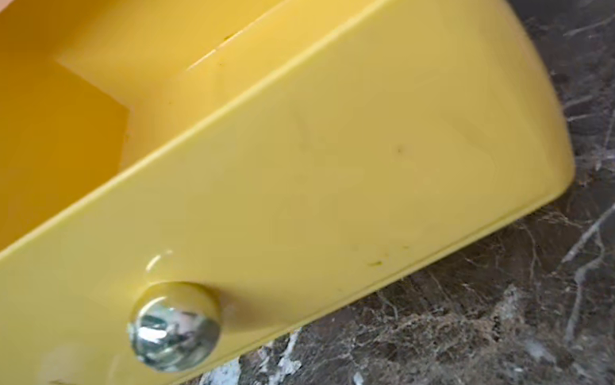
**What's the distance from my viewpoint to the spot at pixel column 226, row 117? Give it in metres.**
Maybe 0.115m.

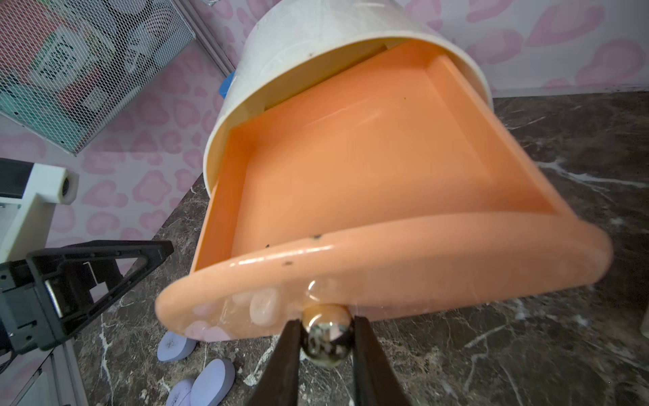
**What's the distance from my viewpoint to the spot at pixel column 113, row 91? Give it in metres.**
Maybe 0.431m.

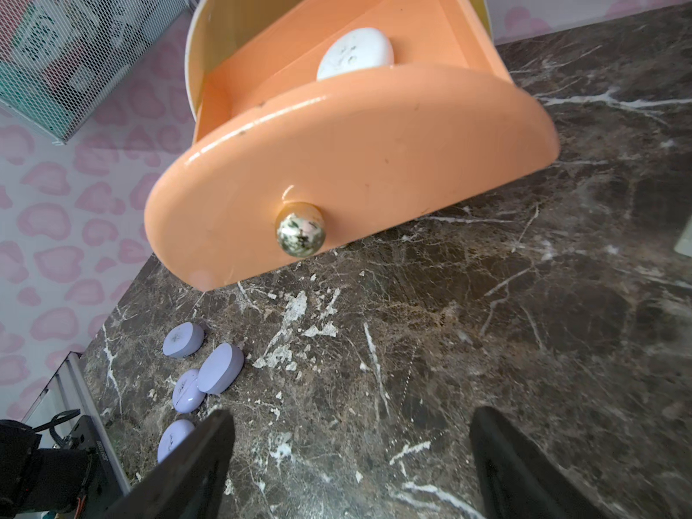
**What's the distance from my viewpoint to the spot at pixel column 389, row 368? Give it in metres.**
Maybe 0.275m.

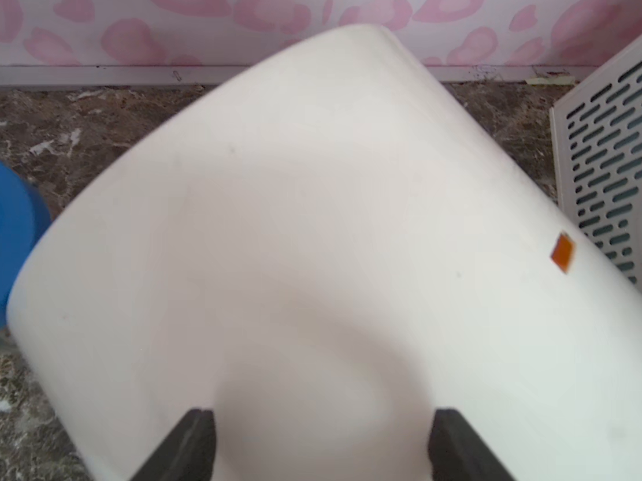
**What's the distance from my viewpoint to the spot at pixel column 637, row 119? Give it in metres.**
Maybe 0.346m.

